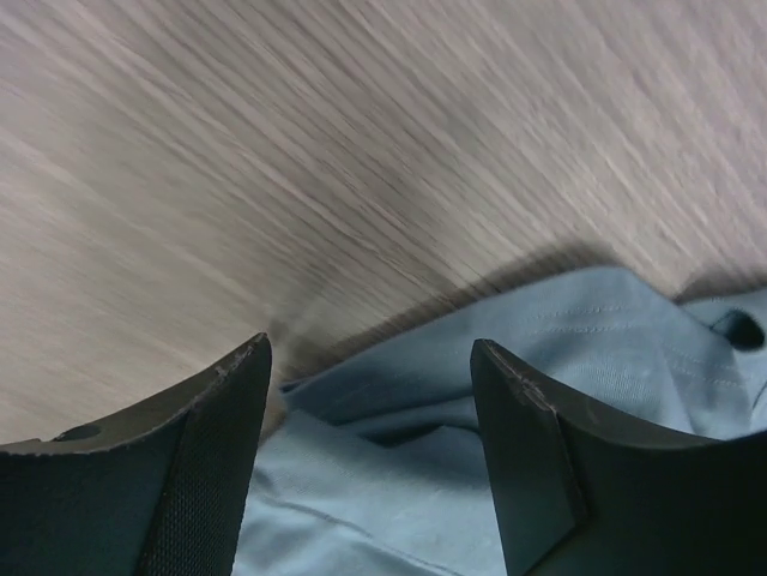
Operator: What is the separation between the fingertips and the blue cloth at 368,486? (Unit: centimeters)
Robot: 4.9 cm
